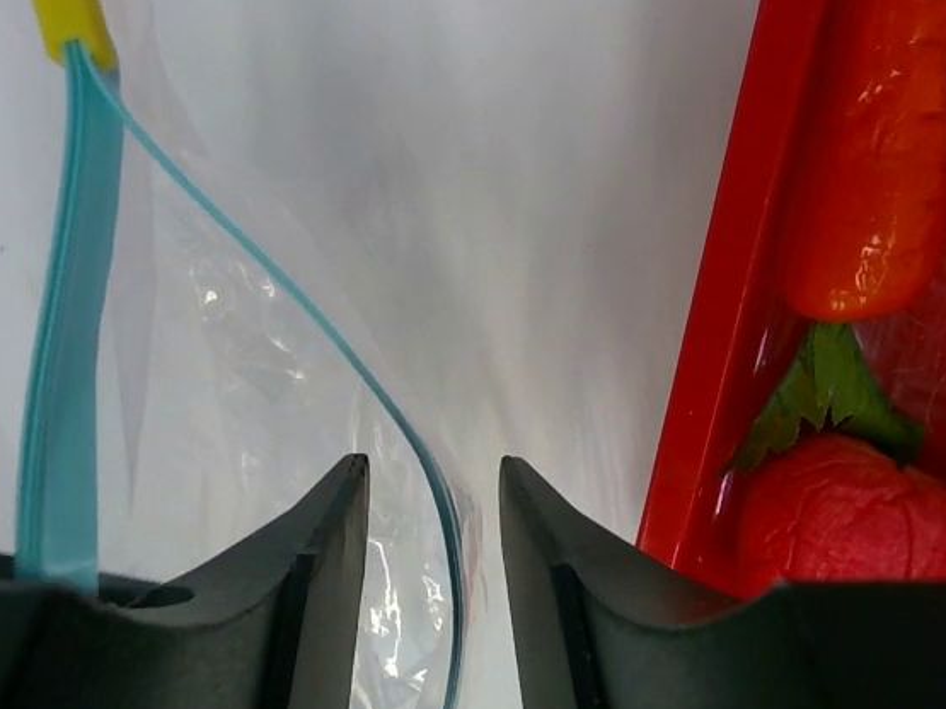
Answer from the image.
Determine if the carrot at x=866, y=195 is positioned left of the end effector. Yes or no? No
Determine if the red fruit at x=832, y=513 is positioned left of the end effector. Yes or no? No
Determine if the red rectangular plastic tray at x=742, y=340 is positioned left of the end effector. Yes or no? No
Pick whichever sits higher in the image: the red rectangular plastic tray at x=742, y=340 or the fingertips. The red rectangular plastic tray at x=742, y=340
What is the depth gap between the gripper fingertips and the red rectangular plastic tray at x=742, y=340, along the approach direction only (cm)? 4.1 cm
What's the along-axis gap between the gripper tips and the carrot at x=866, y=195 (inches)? 3.0 in
